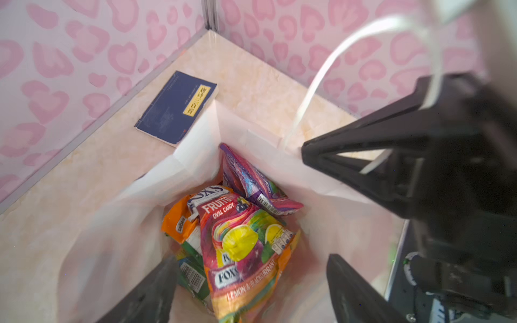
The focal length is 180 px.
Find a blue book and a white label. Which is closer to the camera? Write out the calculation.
Blue book: pixel (167, 119), depth ≈ 43.7 cm
White label: pixel (227, 276), depth ≈ 17.0 cm
Compare the depths: 17.0 < 43.7
Closer to the camera: white label
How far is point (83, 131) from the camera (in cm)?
43.7
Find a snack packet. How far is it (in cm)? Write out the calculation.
Location: (243, 177)
Endpoints: (222, 163), (288, 214)
Size in pixels = √((288 - 222)² + (214 - 163)²) = 83 px
Actual size ≈ 10.8 cm
Distance = focal length · actual size / size in pixels = 180 · 10.8 / 83 = 23.4 cm
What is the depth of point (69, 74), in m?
0.362
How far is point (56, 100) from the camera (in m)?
0.365
